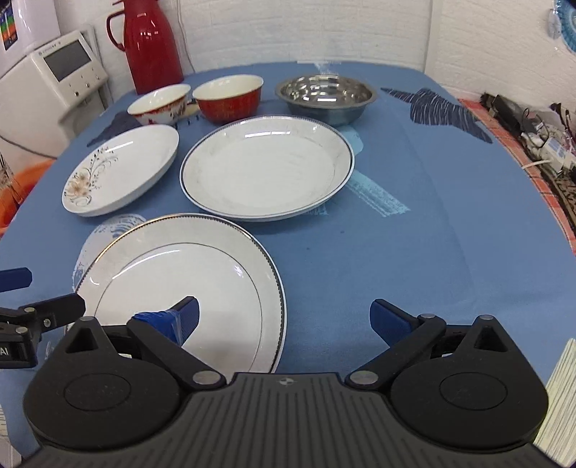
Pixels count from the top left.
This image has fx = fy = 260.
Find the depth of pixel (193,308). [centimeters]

12.1 cm

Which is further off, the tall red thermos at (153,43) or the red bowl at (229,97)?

the tall red thermos

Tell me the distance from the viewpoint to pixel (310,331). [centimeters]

17.8 cm

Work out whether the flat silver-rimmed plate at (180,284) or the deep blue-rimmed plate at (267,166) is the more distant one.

the deep blue-rimmed plate

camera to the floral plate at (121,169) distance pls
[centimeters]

31.7 cm

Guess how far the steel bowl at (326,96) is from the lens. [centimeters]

37.4 cm

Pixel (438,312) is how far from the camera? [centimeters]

17.7 cm

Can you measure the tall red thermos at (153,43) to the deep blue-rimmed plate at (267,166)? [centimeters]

53.6 cm

